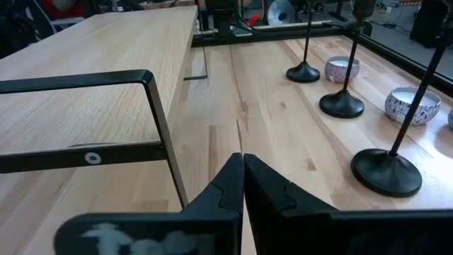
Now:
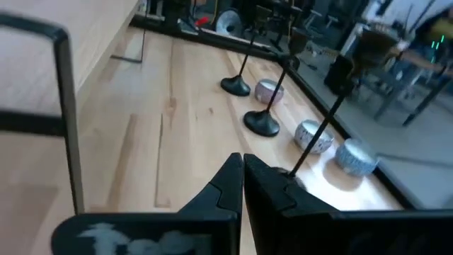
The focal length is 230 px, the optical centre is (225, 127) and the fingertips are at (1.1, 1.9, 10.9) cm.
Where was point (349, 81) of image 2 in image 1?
[447, 27]
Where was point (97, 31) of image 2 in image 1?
[168, 63]
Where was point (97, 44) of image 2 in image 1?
[171, 74]
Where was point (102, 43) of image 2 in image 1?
[174, 71]
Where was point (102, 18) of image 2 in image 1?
[169, 49]
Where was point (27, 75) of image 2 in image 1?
[130, 114]
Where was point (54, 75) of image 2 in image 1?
[147, 109]
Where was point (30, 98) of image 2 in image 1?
[136, 132]
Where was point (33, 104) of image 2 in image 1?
[139, 136]
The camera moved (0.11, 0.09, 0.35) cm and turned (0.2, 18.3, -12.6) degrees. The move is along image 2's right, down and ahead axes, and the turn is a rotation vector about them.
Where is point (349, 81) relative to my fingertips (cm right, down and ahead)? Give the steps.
Same point in image 1: (447, 27)
Lens distortion: small
Without the rotation = (447, 27) rotated by (-0.2, -18.3, 12.6) degrees = (348, 82)
Shift in x = 348 - 349 = -1 px, too small to triangulate
Depth by eye ≈ 22.1 cm
Right of the camera = (x - centre x) × depth / focal length = (349 - 225) × 22.1 / 230 = 11.9 cm
Down from the camera = (y - centre y) × depth / focal length = (81 - 127) × 22.1 / 230 = -4.4 cm
Offset = (right, down, depth) - fingertips = (11.9, -4.4, 22.1) - (1.1, 1.9, 10.9) = (10.8, -6.3, 11.2) cm
Between the fingers? no
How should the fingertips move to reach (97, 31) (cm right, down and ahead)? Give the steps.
Same point in image 1: (168, 63)
Lens distortion: small
Without the rotation = (168, 63) rotated by (-0.2, -18.3, 12.6) degrees = (100, 34)
Shift in x = 100 - 97 = 3 px, too small to triangulate
Depth by eye ≈ 17.2 cm
Right of the camera = (x - centre x) × depth / focal length = (97 - 225) × 17.2 / 230 = -9.6 cm
Down from the camera = (y - centre y) × depth / focal length = (31 - 127) × 17.2 / 230 = -7.2 cm
Offset = (right, down, depth) - fingertips = (-9.6, -7.2, 17.2) - (1.1, 1.9, 10.9) = (-10.7, -9.1, 6.3) cm
Between the fingers? no
